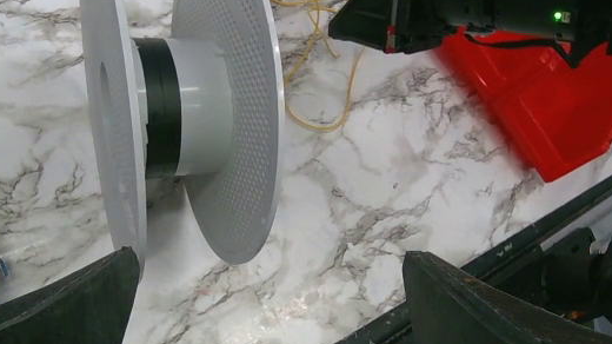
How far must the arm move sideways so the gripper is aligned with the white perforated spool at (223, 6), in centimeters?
3.1 centimeters left, approximately.
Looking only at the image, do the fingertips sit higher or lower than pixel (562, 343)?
In the image, the fingertips appear higher than pixel (562, 343).
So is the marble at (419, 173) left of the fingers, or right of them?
The answer is right.
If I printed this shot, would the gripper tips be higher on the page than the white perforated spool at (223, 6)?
No.
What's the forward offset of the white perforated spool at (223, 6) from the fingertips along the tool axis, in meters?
Still 0.161 meters.
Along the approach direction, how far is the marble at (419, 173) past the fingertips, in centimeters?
That'd be 25.6 centimeters.
